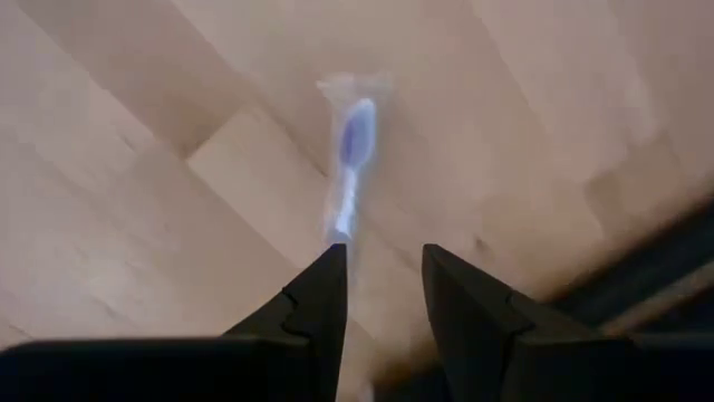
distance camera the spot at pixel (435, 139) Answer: 0.170 m
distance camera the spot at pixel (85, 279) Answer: 0.188 m
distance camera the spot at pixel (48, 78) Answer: 0.151 m
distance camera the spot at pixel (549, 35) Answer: 0.155 m
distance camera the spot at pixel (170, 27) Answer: 0.146 m
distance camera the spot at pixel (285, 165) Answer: 0.171 m
